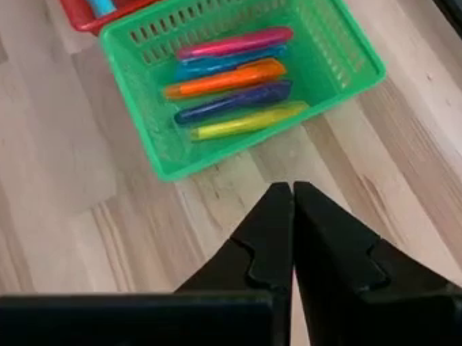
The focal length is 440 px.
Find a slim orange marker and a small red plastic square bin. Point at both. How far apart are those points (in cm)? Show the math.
Slim orange marker: pixel (264, 69), depth ≈ 31.9 cm
Small red plastic square bin: pixel (86, 22), depth ≈ 30.9 cm
Difference in the image plane ≈ 13.0 cm
Depth difference = 31.9 − 30.9 = 1.0 cm
Distance = √(difference in the image plane² + depth difference²) = √(13.0² + 1.0²) = 13.0 cm
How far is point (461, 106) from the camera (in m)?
0.32
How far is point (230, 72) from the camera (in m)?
0.32
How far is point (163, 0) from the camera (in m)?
0.29
